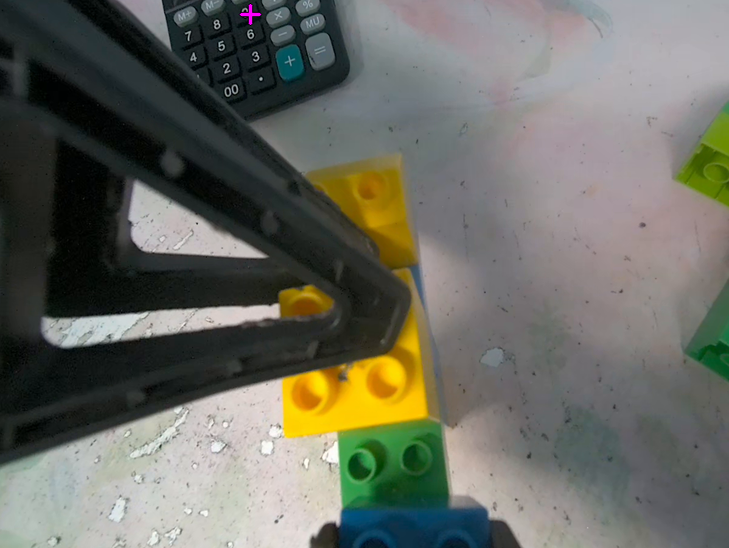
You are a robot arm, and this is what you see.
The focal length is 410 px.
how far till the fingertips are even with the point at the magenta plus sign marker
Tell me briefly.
Something like 28.2 cm.
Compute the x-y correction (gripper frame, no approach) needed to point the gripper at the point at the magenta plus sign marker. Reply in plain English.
11.2 cm to the left and 12.9 cm up in the end effector's frame.
